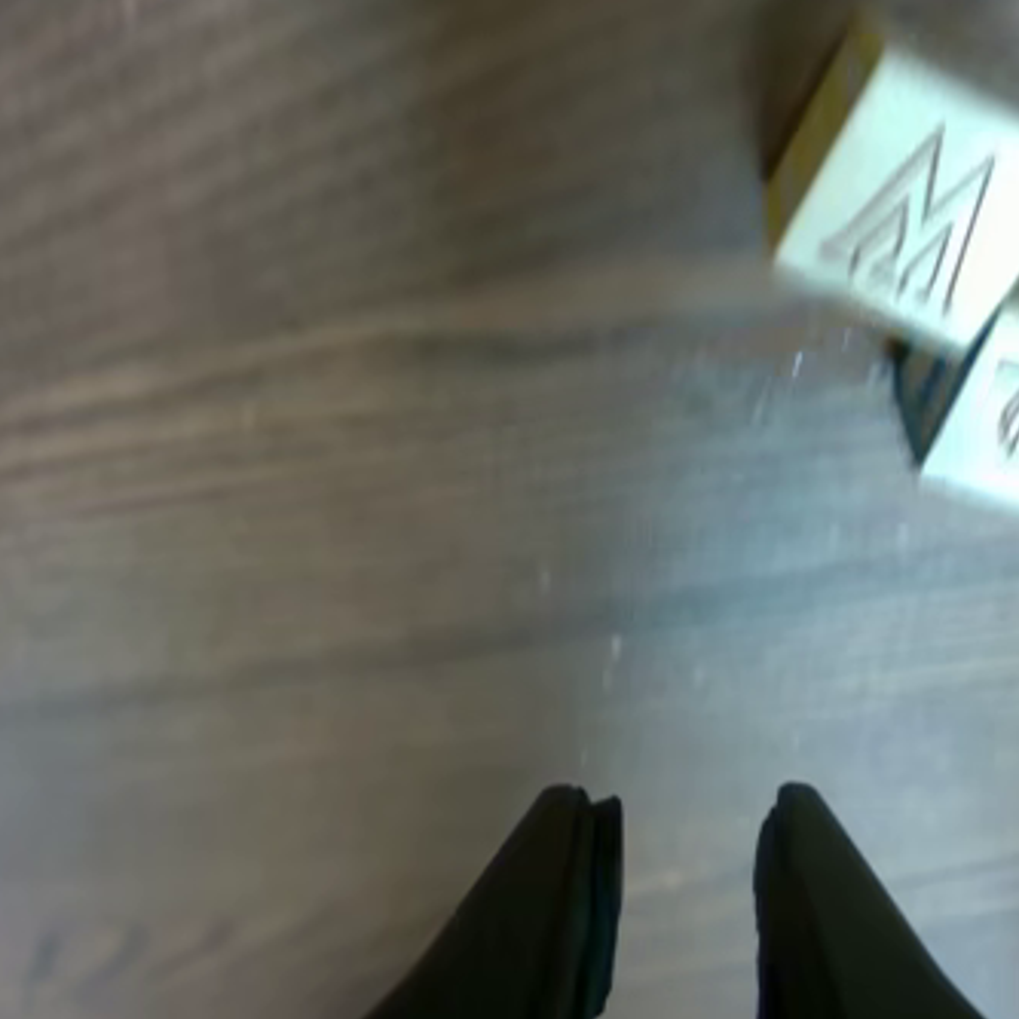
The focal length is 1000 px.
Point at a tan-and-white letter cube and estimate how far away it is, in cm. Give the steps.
Position in the image: (928, 182)
Edges: (857, 305), (976, 91)
Apparent size = √((976 − 857)² + (305 − 91)²) = 245 px
Actual size ≈ 3.0 cm
Depth = focal length × actual size / apparent size = 1000 × 3.0 / 245 = 12.2 cm
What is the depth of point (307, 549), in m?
0.205
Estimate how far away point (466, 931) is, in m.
0.065
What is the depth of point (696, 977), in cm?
28.5
